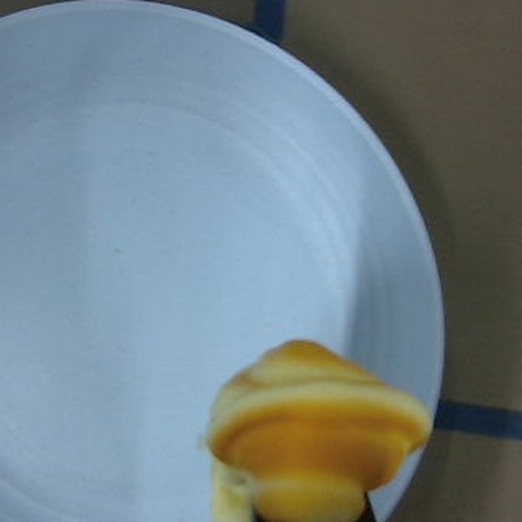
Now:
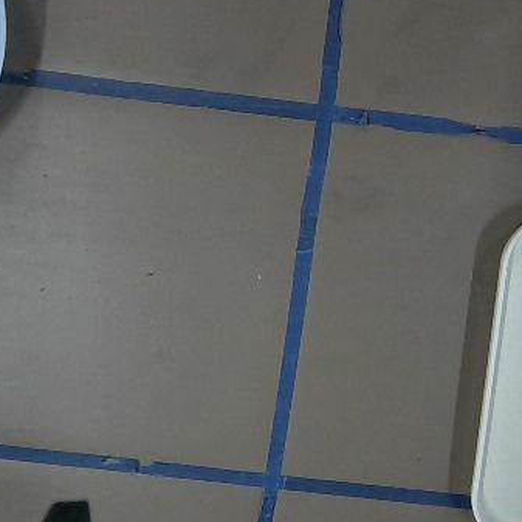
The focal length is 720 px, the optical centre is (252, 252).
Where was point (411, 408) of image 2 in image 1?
out of view
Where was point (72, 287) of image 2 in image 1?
out of view
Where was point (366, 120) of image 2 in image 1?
out of view
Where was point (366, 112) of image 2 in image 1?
out of view
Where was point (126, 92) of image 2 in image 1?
out of view
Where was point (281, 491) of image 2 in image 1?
out of view
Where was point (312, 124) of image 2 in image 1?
out of view
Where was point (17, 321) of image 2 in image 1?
out of view
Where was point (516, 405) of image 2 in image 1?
out of view
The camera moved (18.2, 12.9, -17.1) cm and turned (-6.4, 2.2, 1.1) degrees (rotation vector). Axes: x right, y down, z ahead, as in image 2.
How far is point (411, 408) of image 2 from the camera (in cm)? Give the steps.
In image 1: out of view, so can't triangulate
Estimated depth ~ 46.2 cm
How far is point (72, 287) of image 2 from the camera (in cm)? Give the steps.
In image 1: out of view, so can't triangulate
Estimated depth ~ 44.7 cm
